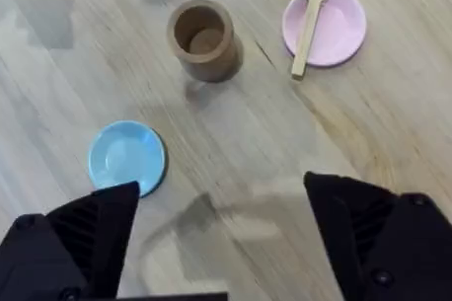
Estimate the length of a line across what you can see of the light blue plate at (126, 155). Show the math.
Actual span ≈ 7.9 cm
Edges: (90, 150), (165, 164)
Span in the image = sqrt((165 - 90)^2 + (164 - 150)^2) = 76 px
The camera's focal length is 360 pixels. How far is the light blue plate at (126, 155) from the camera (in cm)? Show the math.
Depth = focal length * actual span / span in the image = 360 * 7.9 / 76 = 37.4 cm
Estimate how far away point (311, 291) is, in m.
0.336
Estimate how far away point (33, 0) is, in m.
0.395
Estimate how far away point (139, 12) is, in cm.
38.0
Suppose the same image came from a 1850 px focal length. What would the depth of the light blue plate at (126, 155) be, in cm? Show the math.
Depth = focal length * actual span / span in the image = 1850 * 7.9 / 76 = 192.3 cm
